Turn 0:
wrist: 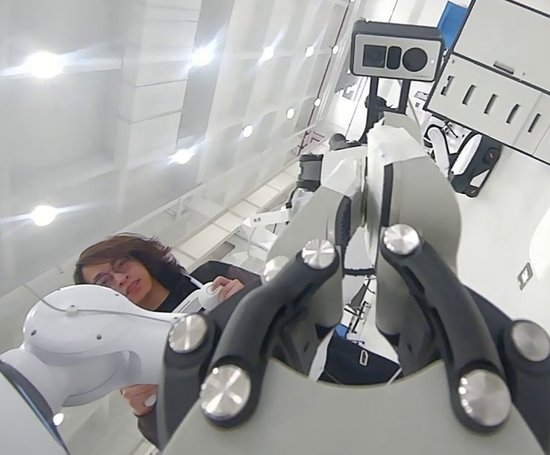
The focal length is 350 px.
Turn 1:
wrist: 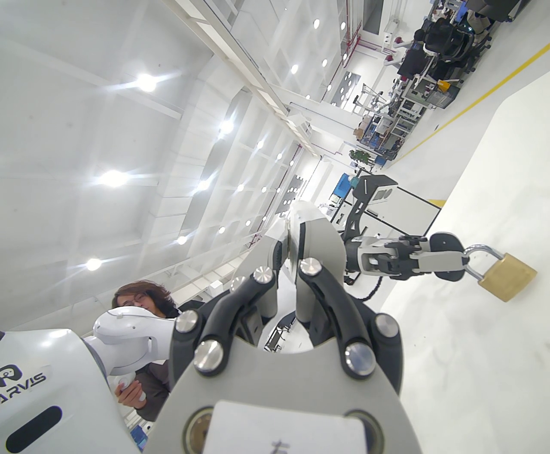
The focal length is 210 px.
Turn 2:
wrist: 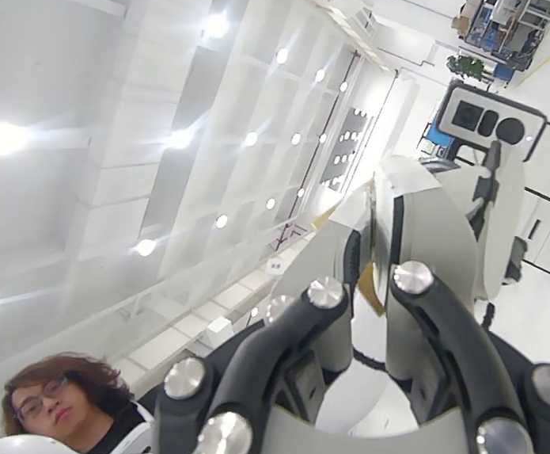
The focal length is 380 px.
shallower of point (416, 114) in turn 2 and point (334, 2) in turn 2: Point (334, 2) in turn 2.
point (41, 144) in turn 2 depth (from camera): 3.72 meters.
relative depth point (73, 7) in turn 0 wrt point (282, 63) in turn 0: -2.80 meters.
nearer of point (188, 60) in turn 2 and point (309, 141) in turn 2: Point (188, 60) in turn 2.
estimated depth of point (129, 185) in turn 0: 4.98 meters.
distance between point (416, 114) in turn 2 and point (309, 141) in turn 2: 2.07 meters.
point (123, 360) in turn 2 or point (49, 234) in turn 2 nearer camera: Point (49, 234) in turn 2.
